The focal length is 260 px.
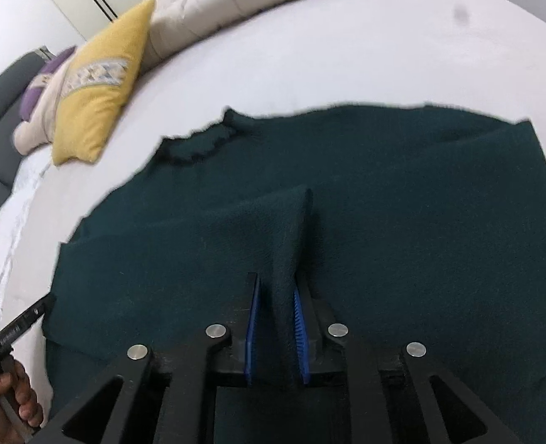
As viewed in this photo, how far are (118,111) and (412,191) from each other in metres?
0.647

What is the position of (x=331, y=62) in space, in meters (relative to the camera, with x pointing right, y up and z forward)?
(0.064, 0.176, 0.238)

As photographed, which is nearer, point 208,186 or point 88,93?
point 208,186

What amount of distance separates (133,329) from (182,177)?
14.3 cm

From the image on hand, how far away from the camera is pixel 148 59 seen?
59.2 centimetres

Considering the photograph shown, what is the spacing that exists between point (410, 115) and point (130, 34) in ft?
2.333

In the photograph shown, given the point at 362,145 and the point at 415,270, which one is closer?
the point at 415,270

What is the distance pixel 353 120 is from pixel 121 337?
24.8cm

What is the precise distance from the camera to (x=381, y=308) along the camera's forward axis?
11.5cm

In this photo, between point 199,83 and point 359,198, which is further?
point 199,83

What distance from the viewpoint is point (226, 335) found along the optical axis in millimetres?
79

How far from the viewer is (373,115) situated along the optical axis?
17.5 cm

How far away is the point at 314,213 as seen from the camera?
0.152 metres

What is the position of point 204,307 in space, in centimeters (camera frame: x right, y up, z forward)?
(-4.2, -5.2, 14.7)

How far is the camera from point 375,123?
171 mm

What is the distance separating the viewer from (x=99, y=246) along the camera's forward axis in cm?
22.1

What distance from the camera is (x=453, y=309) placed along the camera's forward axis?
99 mm
